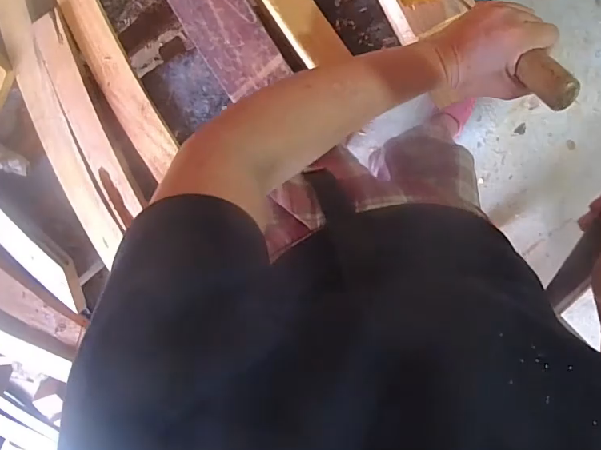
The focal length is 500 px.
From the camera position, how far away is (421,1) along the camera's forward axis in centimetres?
45.5

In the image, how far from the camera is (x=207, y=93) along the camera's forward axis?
538 millimetres

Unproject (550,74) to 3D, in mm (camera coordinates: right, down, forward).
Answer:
(192, -118, 337)

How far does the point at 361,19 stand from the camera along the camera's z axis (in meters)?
0.50

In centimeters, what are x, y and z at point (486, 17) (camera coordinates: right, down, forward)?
(14.8, -17.3, 36.3)

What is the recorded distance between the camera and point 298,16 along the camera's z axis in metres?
0.48

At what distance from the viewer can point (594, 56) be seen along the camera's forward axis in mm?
1120

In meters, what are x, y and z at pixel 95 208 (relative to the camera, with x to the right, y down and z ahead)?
(-0.260, -0.012, 0.578)

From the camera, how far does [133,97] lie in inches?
21.08

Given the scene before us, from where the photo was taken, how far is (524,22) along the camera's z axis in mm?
341

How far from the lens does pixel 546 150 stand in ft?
4.05

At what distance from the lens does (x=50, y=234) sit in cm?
59.9
